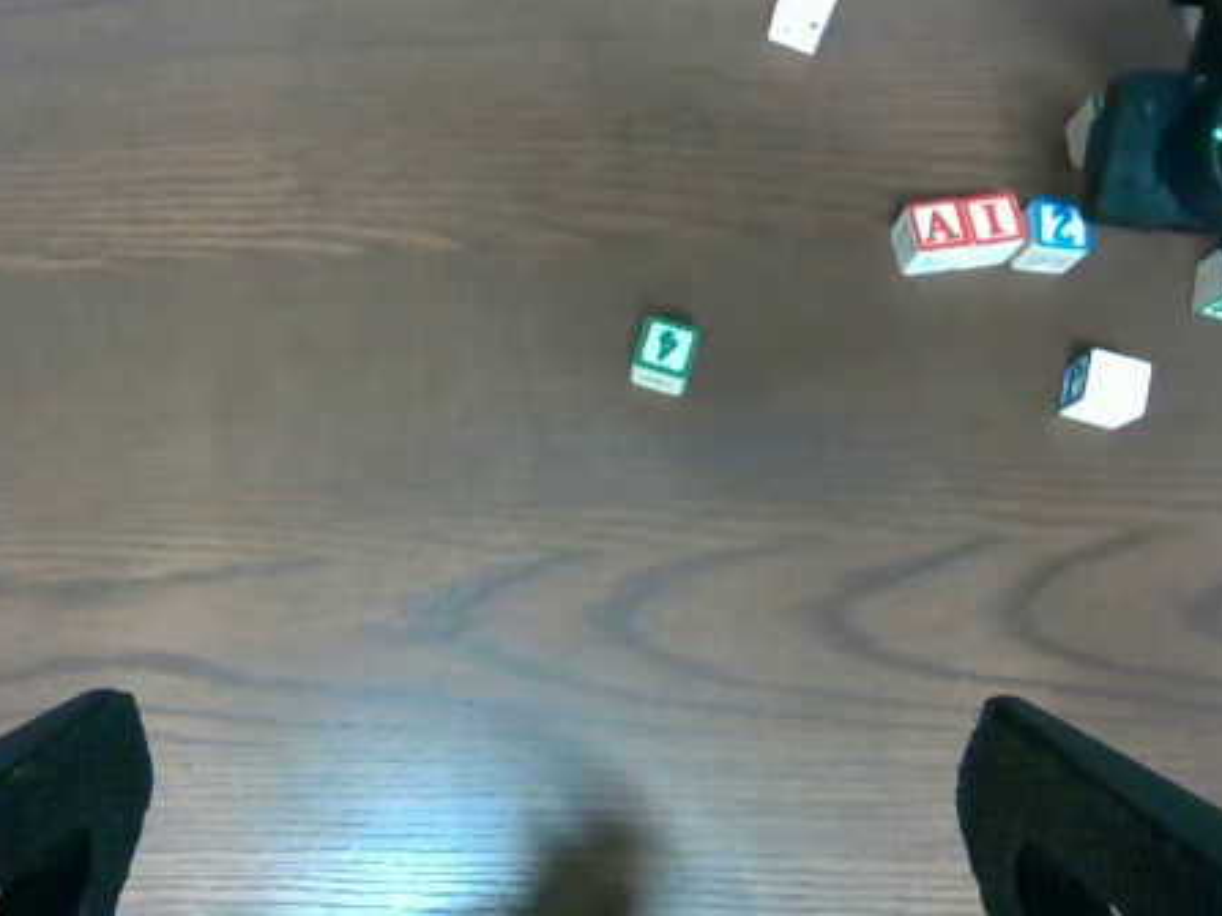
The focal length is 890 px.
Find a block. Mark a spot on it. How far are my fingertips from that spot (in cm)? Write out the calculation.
Where the fingertips would meet: at (535, 738), depth: about 9.5 cm
Block: at (1105, 384), depth: about 45.4 cm
Forward = object depth - fingertip depth = 45.4 - 9.5 = 35.9 cm
Right of the fingertips: about 29.0 cm
Down from the fingertips: about -5.4 cm
Straight-line distance = sqrt(forward^2 + right^2 + down^2) = sqrt(35.9^2 + 29.0^2 + (-5.4)^2) = 46.5 cm
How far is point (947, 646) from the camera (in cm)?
45.4
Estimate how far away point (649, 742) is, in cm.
45.0
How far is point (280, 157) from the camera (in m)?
0.550
